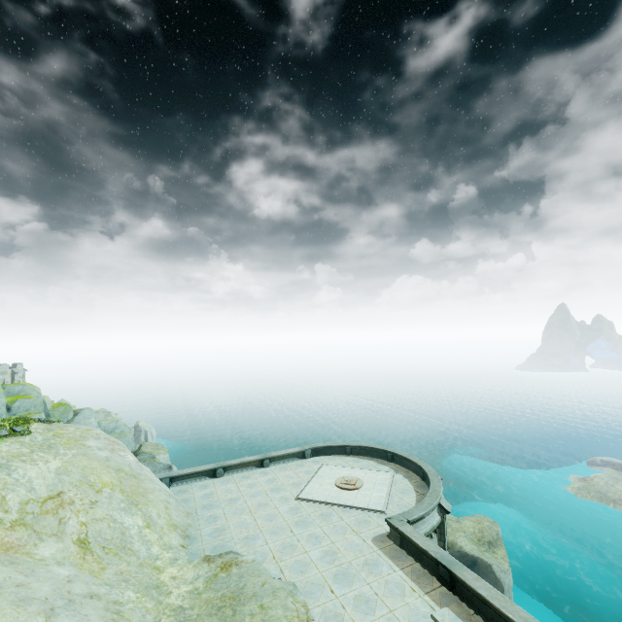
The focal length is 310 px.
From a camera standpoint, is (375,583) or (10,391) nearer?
(375,583)

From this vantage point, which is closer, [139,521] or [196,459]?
[139,521]

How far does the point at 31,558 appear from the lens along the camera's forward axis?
1101cm

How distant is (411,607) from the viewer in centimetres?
1188

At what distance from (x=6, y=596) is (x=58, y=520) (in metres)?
4.35

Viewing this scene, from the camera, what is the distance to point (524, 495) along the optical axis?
42562 millimetres

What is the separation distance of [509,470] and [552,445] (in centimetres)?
3807

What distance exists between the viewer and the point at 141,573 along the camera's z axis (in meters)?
13.0

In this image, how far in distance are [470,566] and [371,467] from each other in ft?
36.1

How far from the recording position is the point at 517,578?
3009cm

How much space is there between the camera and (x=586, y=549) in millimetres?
32875

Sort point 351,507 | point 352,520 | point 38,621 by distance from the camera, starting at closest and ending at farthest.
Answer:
point 38,621 → point 352,520 → point 351,507

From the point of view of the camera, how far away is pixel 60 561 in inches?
456

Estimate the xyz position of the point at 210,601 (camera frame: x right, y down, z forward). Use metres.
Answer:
(-3.87, 11.16, 11.96)

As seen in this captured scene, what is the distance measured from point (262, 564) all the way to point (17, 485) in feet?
36.4

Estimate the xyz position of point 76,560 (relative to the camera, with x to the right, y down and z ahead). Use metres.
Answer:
(-9.06, 9.63, 12.01)

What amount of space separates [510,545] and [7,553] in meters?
41.8

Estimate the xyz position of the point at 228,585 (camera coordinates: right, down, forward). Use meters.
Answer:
(-3.35, 11.21, 12.70)

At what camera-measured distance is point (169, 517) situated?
16750 millimetres

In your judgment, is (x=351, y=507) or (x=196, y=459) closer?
(x=351, y=507)

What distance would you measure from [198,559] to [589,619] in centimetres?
3499

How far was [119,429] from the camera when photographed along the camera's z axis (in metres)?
26.8

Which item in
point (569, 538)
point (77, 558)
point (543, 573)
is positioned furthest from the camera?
point (569, 538)
